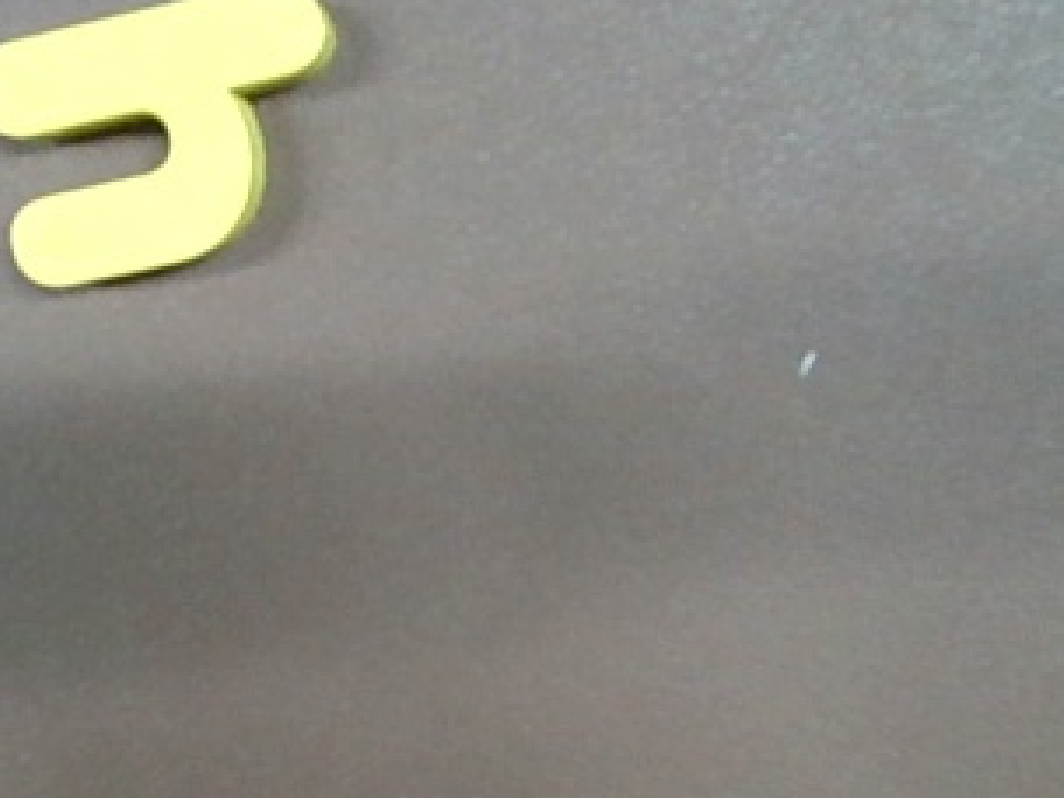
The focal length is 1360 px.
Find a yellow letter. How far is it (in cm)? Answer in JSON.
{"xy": [180, 64], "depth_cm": 12.5}
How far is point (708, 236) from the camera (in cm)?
13.4
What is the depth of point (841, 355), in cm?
13.6
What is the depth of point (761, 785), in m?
0.146
